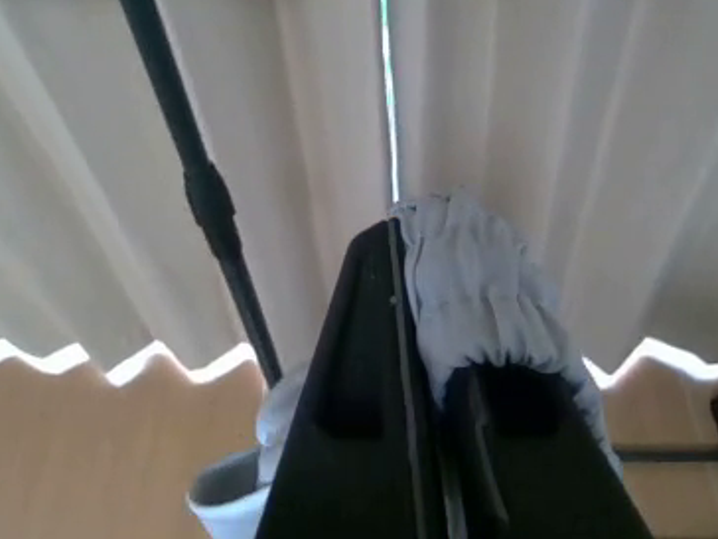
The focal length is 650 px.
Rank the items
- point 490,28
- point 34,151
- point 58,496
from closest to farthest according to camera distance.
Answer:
point 490,28
point 34,151
point 58,496

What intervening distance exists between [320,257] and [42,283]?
47.1 centimetres

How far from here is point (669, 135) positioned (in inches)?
30.21

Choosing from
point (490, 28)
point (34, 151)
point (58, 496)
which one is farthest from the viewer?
point (58, 496)

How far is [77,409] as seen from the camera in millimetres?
1283

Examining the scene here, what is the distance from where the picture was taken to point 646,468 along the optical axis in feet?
3.67

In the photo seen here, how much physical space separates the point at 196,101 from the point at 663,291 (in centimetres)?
75.9

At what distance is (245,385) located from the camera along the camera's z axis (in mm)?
1285

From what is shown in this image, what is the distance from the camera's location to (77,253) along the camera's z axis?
3.490 feet

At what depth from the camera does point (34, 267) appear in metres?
1.06

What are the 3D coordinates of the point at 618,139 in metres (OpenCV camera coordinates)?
(0.322, -0.163, 0.800)

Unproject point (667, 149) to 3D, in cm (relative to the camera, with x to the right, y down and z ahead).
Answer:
(37.6, -14.8, 78.3)

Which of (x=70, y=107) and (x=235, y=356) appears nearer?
(x=70, y=107)

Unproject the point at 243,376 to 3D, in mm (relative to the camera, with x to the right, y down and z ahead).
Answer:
(-234, 212, 1298)

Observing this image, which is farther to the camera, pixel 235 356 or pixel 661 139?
pixel 235 356

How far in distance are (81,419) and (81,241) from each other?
0.42 metres

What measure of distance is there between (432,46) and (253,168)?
295mm

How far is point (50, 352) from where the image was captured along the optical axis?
1.29 m

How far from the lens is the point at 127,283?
112.4 cm

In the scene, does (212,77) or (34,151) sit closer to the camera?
(212,77)

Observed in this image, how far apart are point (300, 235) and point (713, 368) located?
0.81m

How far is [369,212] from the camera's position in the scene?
904 mm

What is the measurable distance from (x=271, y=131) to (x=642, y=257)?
560 mm
